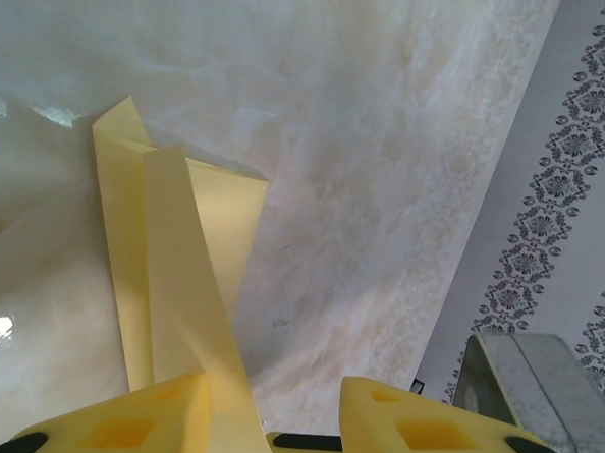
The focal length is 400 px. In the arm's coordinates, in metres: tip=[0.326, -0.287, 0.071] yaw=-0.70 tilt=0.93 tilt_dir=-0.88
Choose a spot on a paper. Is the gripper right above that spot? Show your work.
Paper: at (183, 265)
Going straight down, the gripper lands at: (140, 304)
Offset right in the image ≈ 0.001 m
Offset up in the image ≈ 0.025 m
Image right, in the arm's axes = (cos(yaw), sin(yaw)) = (cos(-0.70), sin(-0.70)) = (0.765, -0.644)
Image up, in the arm's axes = (-sin(yaw), cos(yaw)) = (0.644, 0.765)
Move = offset right × image right + offset up × image up = 0.001 × (0.765, -0.644) + 0.025 × (0.644, 0.765) = (0.017, 0.018) m
Target = tip + move = (0.326, -0.287) + (0.017, 0.018) = (0.343, -0.269) m
Length of the move = √(0.017² + 0.018²) = 0.025 m
Lined up (within 0.02 m)? 0.025 ≥ 0.02, so no
